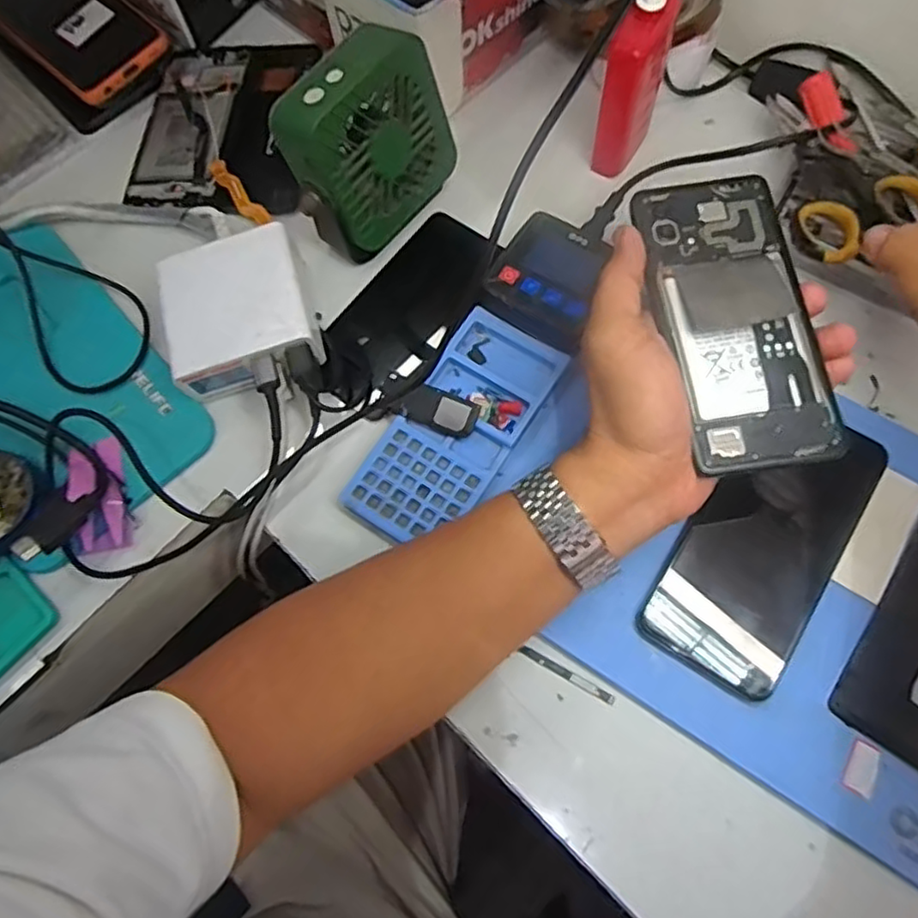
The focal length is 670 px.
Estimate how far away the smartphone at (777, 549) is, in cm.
37.4
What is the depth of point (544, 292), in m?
0.406
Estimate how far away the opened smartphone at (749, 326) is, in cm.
33.6
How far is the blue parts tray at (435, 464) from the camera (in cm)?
40.8
